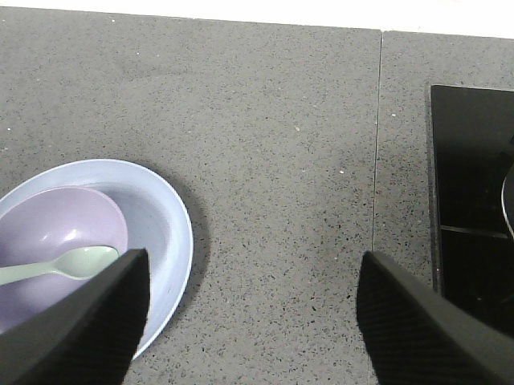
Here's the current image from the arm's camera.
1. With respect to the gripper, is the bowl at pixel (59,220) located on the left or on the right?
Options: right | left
left
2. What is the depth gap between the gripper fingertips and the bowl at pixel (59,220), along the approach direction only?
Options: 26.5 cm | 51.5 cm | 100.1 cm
26.5 cm
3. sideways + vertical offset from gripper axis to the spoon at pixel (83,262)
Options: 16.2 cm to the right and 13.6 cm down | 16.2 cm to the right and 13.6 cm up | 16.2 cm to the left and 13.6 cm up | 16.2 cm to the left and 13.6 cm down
16.2 cm to the left and 13.6 cm down
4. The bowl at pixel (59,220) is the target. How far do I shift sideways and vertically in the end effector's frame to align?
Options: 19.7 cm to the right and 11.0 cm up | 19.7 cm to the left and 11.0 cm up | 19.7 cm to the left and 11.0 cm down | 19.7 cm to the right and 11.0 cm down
19.7 cm to the left and 11.0 cm down
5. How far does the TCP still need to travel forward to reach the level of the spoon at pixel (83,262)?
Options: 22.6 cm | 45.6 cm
22.6 cm
